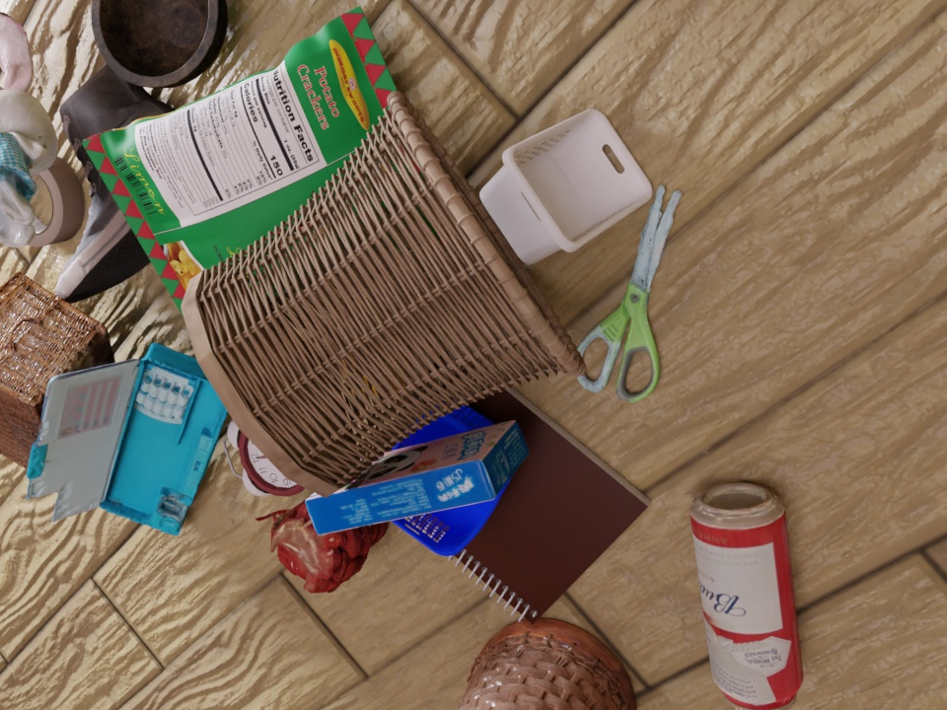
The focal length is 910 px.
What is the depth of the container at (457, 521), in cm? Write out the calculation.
Edge pixels: (448, 413), (449, 557)
Actual size across the line of sight ~ 12.1 cm
Apparent size = sqrt((449 - 448)**2 + (557 - 413)**2) = 144 px
Distance = focal length * actual size / apparent size = 910 * 12.1 / 144 = 76.5 cm
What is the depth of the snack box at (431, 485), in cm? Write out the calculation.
Edge pixels: (307, 509), (528, 452)
Actual size across the line of sight ~ 17.4 cm
Apparent size = sqrt((528 - 307)**2 + (509 - 452)**2) = 228 px
Distance = focal length * actual size / apparent size = 910 * 17.4 / 228 = 69.4 cm
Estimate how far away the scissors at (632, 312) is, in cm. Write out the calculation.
Edge pixels: (658, 186), (632, 402)
Actual size across the line of sight ~ 16.5 cm
Apparent size = sqrt((658 - 632)**2 + (402 - 186)**2) = 218 px
Distance = focal length * actual size / apparent size = 910 * 16.5 / 218 = 68.9 cm
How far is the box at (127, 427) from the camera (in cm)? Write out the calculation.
Edge pixels: (36, 437), (220, 436)
Actual size across the line of sight ~ 18.0 cm
Apparent size = sqrt((220 - 36)**2 + (437 - 436)**2) = 184 px
Distance = focal length * actual size / apparent size = 910 * 18.0 / 184 = 89.0 cm
